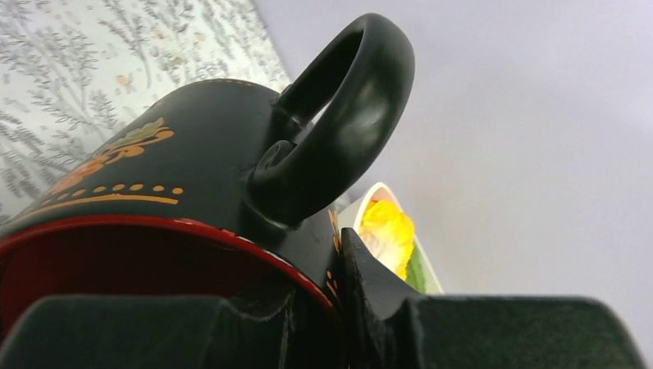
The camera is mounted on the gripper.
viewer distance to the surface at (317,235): 10.2 cm
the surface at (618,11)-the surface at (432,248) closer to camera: the surface at (618,11)
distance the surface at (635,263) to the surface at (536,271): 13.1 cm
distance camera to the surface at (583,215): 52.1 cm
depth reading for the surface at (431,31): 51.6 cm
